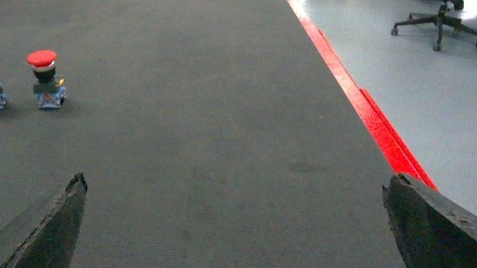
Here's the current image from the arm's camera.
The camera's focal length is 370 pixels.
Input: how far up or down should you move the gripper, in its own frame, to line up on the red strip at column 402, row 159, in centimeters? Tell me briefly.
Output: Shift 21.5 cm down.
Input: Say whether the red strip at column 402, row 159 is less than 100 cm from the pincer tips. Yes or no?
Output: yes
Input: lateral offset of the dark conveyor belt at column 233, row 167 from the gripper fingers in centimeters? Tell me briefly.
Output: 2.6 cm right, more or less.
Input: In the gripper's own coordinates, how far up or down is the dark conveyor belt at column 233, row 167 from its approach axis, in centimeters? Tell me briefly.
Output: Go 21.1 cm down.
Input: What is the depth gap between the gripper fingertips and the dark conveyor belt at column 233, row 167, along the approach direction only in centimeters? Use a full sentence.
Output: The dark conveyor belt at column 233, row 167 is 25.7 cm ahead.
